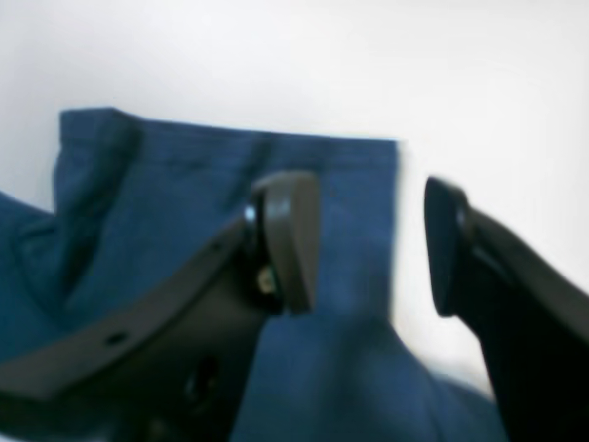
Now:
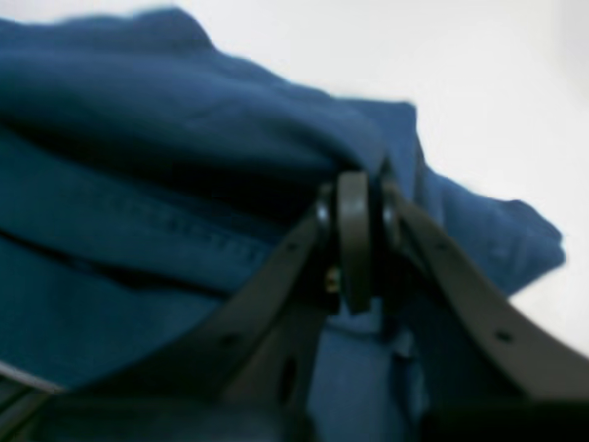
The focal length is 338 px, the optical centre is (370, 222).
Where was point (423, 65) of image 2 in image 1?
[415, 253]
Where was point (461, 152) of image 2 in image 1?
[448, 329]
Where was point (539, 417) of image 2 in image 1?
on the gripper
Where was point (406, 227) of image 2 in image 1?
on the gripper
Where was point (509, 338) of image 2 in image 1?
on the gripper
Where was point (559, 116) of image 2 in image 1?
hidden
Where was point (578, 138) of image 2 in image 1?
hidden
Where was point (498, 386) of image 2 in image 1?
on the gripper
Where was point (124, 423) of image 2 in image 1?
on the gripper
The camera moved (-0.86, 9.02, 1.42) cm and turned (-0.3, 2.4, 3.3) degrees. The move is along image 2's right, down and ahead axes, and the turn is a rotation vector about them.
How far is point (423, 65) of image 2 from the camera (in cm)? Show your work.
Match in image 1: (415, 253)
Lens distortion: small
Without the rotation = (415, 253) rotated by (0.3, -2.4, -3.3) degrees = (402, 249)
Parallax in y = 249 - 65 = 184 px
Pixels from centre = 249 - 222 = 27 px
Depth = (focal length * move down - pixels from centre * move ahead) / parallax = (338 * 9.02 - 27 * 1.42) / 184 = (3048.76 - 38.34) / 184 = 3010.42 / 184 = 16.4 cm
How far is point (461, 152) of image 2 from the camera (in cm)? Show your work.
Match in image 1: (448, 329)
Lens distortion: small
Without the rotation = (448, 329) rotated by (0.3, -2.4, -3.3) degrees = (439, 322)
Parallax in y = 322 - 152 = 170 px
Pixels from centre = 322 - 222 = 100 px
Depth = (focal length * move down - pixels from centre * move ahead) / parallax = (338 * 9.02 - 100 * 1.42) / 170 = (3048.76 - 142) / 170 = 2906.76 / 170 = 17.1 cm
